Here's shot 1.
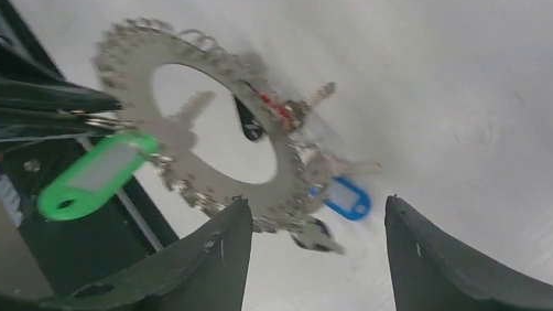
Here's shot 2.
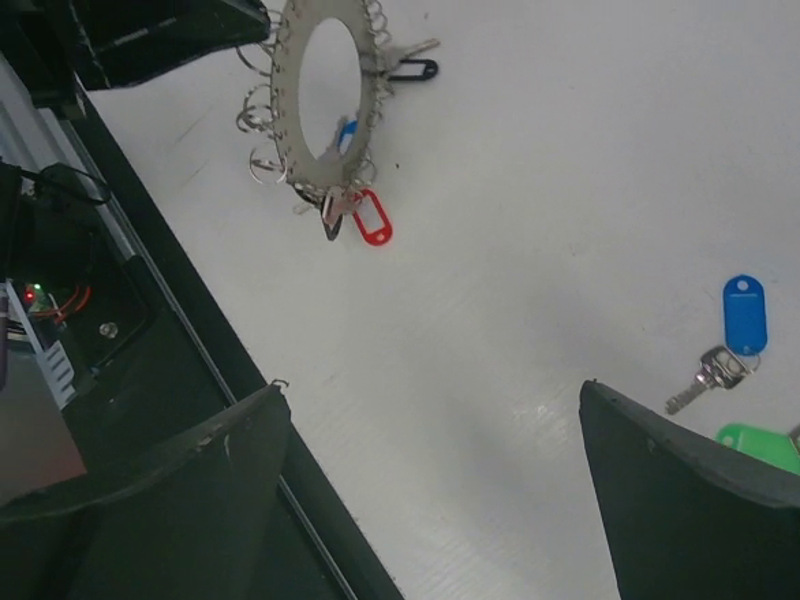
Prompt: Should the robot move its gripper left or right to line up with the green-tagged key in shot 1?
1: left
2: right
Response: 1

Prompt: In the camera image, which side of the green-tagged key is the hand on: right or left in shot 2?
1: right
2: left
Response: 2

